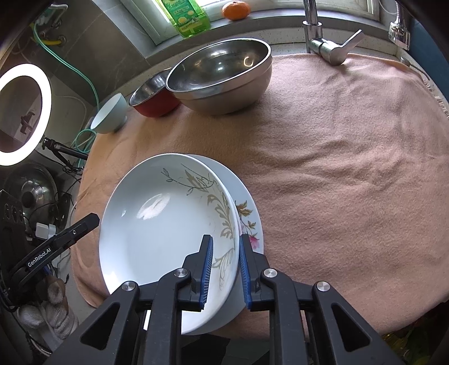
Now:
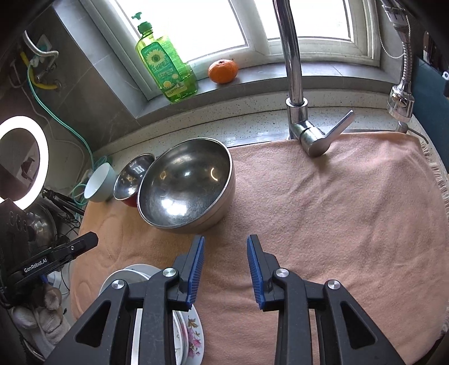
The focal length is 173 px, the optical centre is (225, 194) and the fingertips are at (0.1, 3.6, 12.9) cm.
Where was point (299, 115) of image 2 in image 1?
[315, 33]
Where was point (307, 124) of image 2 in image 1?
[323, 40]
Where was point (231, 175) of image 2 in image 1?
[268, 56]
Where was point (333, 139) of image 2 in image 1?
[347, 54]
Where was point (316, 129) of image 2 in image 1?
[332, 42]
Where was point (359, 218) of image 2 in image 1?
[387, 108]
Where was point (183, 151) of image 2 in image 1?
[216, 47]
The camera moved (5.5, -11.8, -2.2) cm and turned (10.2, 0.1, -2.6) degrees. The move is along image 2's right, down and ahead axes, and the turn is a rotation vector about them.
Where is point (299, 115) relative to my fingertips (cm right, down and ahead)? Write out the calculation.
Same point in image 1: (315, 33)
Lens distortion: too large to triangulate
Estimated depth ~ 24.0 cm
Right of the camera ~ 11.9 cm
Down from the camera ~ -12.8 cm
From the fingertips = (right, down, depth) - fingertips = (11.9, -12.8, 24.0) - (0.1, 3.6, 12.9) = (11.8, -16.4, 11.1) cm
Would closing now pinch that exact spot? no
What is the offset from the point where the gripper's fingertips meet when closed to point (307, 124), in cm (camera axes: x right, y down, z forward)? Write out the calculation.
Same point in image 1: (323, 40)
Lens distortion: too large to triangulate
Estimated depth ~ 23.9 cm
Right of the camera ~ 13.3 cm
Down from the camera ~ -11.2 cm
From the fingertips = (right, down, depth) - fingertips = (13.3, -11.2, 23.9) - (0.1, 3.6, 12.9) = (13.2, -14.8, 11.0) cm
Would closing now pinch that exact spot? no
